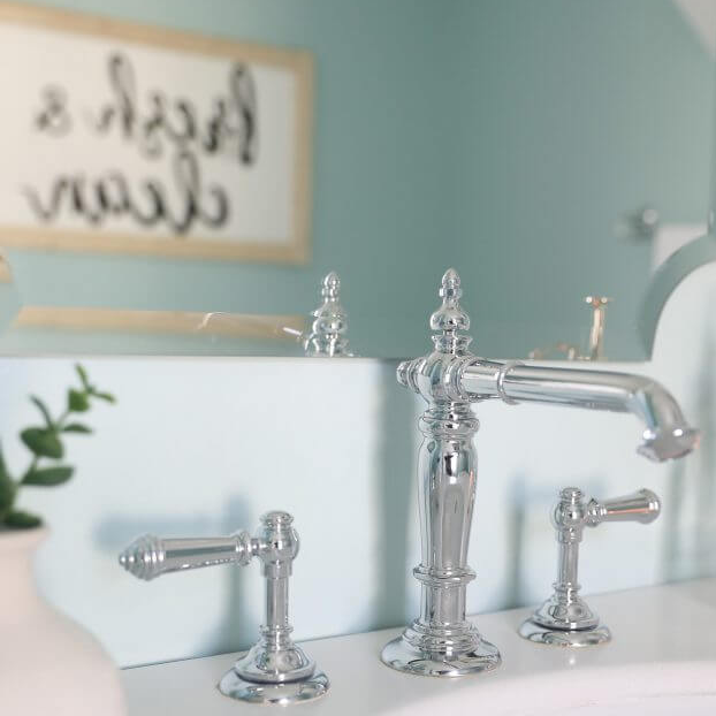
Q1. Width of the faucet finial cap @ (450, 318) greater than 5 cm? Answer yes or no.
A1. No

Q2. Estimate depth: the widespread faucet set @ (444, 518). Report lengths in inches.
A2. 38.2 in

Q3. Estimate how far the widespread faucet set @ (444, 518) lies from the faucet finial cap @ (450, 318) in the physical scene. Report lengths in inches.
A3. 4.5 in

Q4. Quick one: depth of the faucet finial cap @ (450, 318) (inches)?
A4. 37.6 in

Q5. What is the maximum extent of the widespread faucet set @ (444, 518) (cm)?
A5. 29.7 cm

